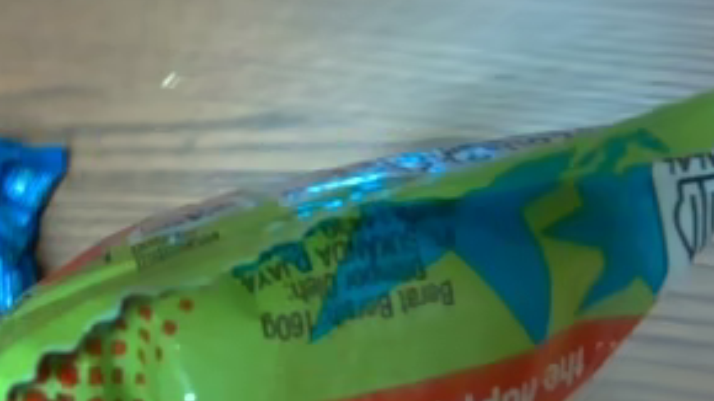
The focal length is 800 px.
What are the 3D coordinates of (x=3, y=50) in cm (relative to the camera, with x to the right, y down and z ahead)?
(-16.6, -7.1, 36.1)

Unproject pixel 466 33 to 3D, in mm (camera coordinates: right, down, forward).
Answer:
(43, -67, 336)

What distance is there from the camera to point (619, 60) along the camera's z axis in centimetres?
33.0

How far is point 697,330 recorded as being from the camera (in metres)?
0.33

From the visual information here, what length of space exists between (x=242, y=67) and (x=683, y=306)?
0.20m

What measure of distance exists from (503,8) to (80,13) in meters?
0.18

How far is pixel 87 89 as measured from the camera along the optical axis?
1.169 feet

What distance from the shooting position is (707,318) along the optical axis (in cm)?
32.8

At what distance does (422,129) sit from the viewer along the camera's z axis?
0.34 m

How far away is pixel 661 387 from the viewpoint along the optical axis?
33.0 centimetres

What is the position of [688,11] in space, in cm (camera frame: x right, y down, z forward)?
(12.4, -7.1, 32.6)

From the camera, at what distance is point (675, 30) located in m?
0.33

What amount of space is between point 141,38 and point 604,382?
0.24m

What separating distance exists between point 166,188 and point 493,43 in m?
0.15

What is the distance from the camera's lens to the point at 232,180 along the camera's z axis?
34.9 cm

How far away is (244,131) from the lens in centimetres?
34.8
